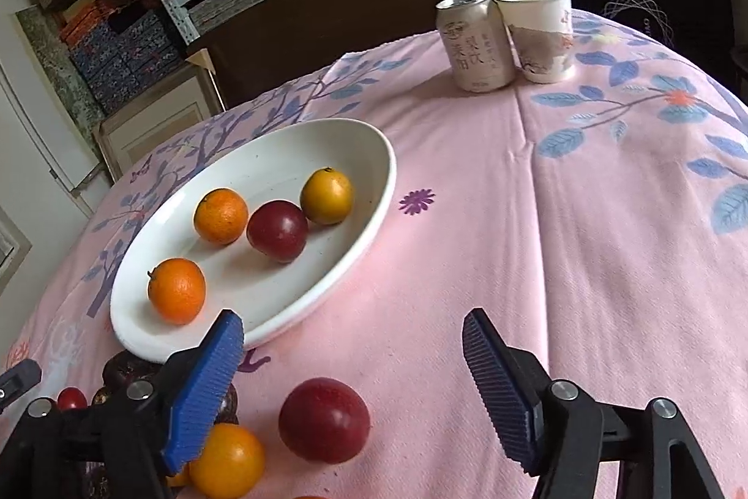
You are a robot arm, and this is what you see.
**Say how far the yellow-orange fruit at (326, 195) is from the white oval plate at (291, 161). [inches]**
5

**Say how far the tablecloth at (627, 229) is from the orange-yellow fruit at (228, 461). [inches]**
9

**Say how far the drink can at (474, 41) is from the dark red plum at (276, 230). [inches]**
9

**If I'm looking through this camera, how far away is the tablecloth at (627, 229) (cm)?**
16

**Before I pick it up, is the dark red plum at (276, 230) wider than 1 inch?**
yes

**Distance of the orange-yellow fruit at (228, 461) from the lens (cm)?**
14

